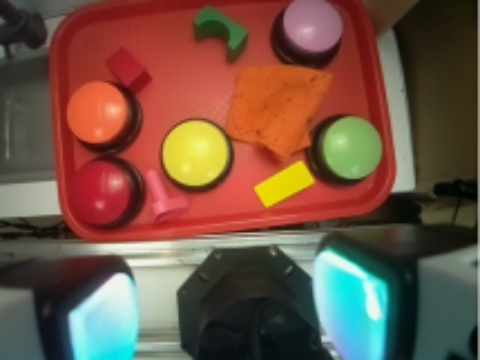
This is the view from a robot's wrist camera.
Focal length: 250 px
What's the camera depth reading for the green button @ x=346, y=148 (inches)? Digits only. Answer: 10.7
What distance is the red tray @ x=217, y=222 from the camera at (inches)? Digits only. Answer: 11.4
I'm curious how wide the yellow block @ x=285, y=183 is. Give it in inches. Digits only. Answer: 1.2
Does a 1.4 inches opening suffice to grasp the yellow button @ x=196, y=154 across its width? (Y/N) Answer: N
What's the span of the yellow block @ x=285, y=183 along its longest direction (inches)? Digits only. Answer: 2.6
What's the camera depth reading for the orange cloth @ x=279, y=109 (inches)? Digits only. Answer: 10.7
